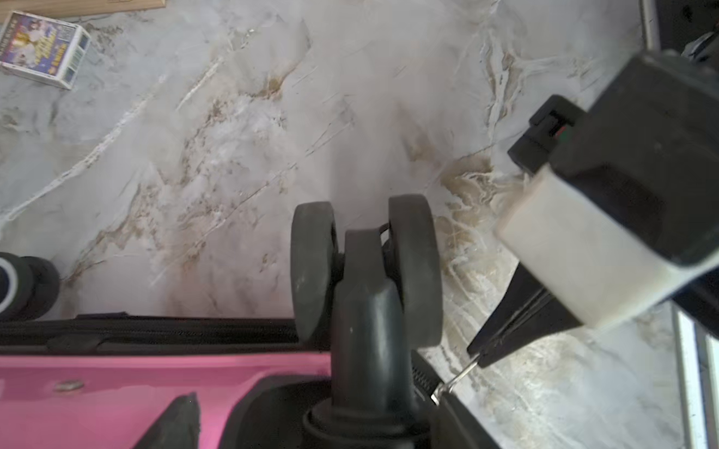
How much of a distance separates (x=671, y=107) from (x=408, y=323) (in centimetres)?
8.1

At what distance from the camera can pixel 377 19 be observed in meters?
0.351

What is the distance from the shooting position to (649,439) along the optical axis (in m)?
0.299

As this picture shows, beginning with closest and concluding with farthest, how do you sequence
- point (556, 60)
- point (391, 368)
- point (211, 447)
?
point (211, 447), point (391, 368), point (556, 60)

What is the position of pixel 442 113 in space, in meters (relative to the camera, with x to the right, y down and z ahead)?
(0.072, -0.094, 0.336)

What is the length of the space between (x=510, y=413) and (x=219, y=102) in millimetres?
349

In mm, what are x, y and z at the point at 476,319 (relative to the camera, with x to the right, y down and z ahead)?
(90, 70, 310)

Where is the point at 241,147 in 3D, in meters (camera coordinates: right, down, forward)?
(-0.112, -0.068, 0.329)

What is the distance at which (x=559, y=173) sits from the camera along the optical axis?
0.274 ft

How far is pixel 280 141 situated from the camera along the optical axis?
0.330m

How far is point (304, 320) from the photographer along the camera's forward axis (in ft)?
0.401

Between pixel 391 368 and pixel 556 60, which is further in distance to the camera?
pixel 556 60

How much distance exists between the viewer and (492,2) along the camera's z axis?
0.354 meters

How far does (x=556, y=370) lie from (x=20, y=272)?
42.8 centimetres

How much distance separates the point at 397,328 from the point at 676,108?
0.262 ft

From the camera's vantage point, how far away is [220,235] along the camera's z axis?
1.037ft

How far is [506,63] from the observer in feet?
1.131

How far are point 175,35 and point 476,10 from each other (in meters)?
0.300

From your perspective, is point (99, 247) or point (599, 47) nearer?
point (99, 247)

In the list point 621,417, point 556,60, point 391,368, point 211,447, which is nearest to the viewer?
point 211,447

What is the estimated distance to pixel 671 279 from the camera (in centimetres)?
7.5

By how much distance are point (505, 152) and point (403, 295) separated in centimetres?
25.0

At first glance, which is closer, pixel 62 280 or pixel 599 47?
pixel 62 280
